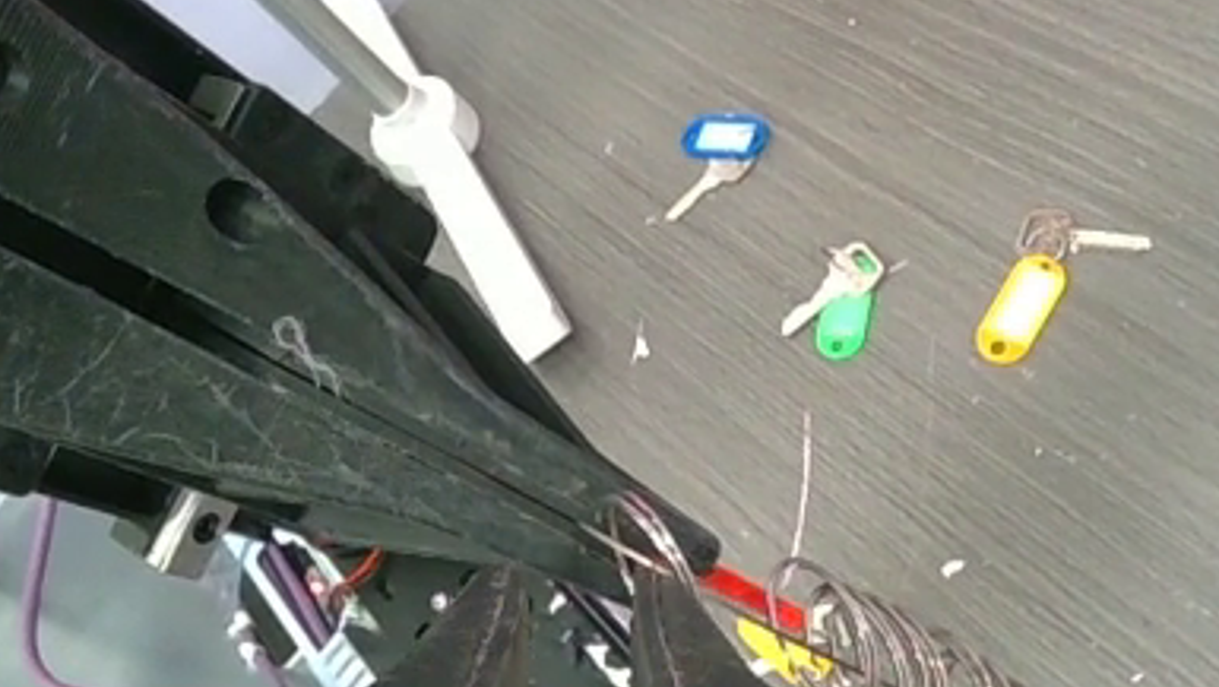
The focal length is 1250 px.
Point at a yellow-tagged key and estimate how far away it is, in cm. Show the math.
Pixel: (1036, 280)
Edges: (991, 362), (1050, 257)
Span in pixels = √((1050 − 991)² + (362 − 257)²) = 120 px
True span ≈ 4.9 cm
Distance = focal length × true span / span in pixels = 1250 × 4.9 / 120 = 51.0 cm
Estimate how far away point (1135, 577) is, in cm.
45.9
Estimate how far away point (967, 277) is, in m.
0.531
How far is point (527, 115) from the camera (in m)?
0.697
